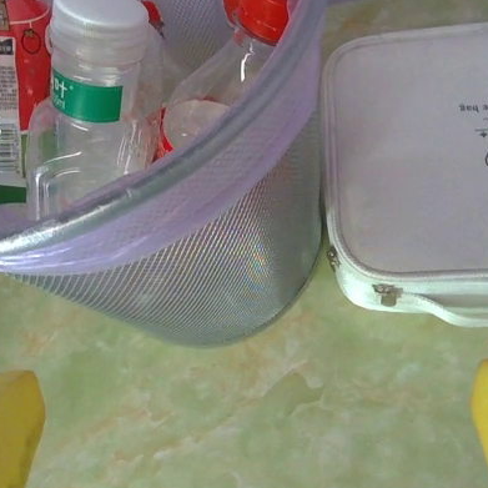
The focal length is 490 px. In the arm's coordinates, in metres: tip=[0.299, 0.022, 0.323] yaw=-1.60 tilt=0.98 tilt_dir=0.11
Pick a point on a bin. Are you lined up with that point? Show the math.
Bin: at (195, 250)
Spot straight below the gripper: (345, 457)
Offset right in the picture ≈ -0.050 m
Offset up in the picture ≈ 0.083 m
Picture right, in the arm's axes = (cos(yaw), sin(yaw)) = (cos(-1.60), sin(-1.60)) = (-0.029, -1.000)
Picture up, in the arm's axes = (-sin(yaw), cos(yaw)) = (1.000, -0.029)
Move = offset right * picture right + offset up * picture up = -0.050 * (-0.029, -1.000) + 0.083 * (1.000, -0.029) = (0.084, 0.048) m
Goal = tip + move = (0.299, 0.022) + (0.084, 0.048) = (0.383, 0.070) m
Distance to move = sqrt(0.084^2 + 0.048^2) = 0.097 m
Lined up (within 0.02 m)? 0.097 >= 0.02, so no
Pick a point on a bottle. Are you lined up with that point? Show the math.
Bottle: at (89, 131)
Spot straight below the gripper: (345, 457)
Offset right in the picture ≈ -0.090 m
Offset up in the picture ≈ 0.126 m
Picture right, in the arm's axes = (cos(yaw), sin(yaw)) = (cos(-1.60), sin(-1.60)) = (-0.029, -1.000)
Picture up, in the arm's axes = (-sin(yaw), cos(yaw)) = (1.000, -0.029)
Move = offset right * picture right + offset up * picture up = -0.090 * (-0.029, -1.000) + 0.126 * (1.000, -0.029) = (0.129, 0.086) m
Goal = tip + move = (0.299, 0.022) + (0.129, 0.086) = (0.428, 0.108) m
Distance to move = sqrt(0.129^2 + 0.086^2) = 0.155 m
Lined up (within 0.02 m)? 0.155 >= 0.02, so no
